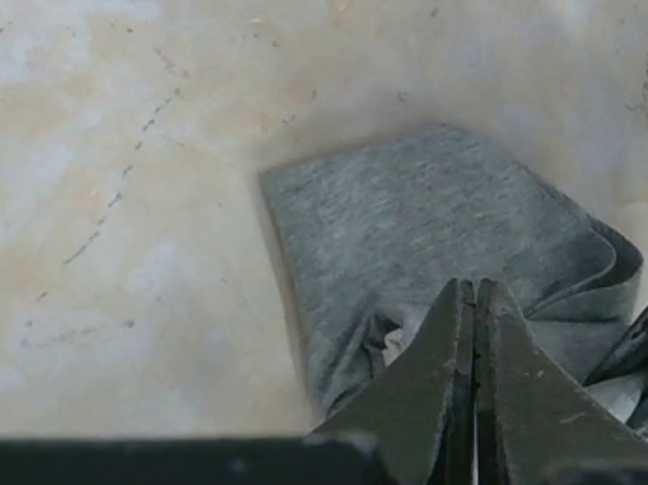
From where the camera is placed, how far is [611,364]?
0.203m

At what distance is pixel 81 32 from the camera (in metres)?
0.200

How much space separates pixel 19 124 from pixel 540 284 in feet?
0.475

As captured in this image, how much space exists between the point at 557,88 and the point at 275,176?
3.89 inches

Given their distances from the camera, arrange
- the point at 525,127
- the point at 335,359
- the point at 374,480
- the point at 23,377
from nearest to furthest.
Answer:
the point at 374,480 < the point at 23,377 < the point at 335,359 < the point at 525,127

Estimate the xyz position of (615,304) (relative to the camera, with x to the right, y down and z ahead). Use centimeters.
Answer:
(9.2, 2.0, 24.5)

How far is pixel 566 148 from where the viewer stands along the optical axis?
0.818 ft

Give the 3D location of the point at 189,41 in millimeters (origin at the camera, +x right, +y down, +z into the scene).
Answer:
(-33, -50, 208)

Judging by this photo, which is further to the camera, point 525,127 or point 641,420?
point 525,127

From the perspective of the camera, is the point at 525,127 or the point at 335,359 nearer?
the point at 335,359

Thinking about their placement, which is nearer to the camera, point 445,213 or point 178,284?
point 178,284

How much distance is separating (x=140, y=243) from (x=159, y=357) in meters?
0.027

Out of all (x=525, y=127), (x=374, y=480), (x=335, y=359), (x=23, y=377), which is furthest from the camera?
(x=525, y=127)

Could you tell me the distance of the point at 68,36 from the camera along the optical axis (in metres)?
0.198

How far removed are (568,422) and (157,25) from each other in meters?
0.159

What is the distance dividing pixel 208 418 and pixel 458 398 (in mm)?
125

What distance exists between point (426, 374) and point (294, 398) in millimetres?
119

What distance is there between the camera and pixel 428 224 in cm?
22.6

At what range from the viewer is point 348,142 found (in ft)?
0.728

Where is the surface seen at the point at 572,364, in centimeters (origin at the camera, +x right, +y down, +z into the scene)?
(7.2, 3.6, 22.8)

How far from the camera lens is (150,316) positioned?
0.201 metres

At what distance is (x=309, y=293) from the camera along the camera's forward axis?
0.700ft

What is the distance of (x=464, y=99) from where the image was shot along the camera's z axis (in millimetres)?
236
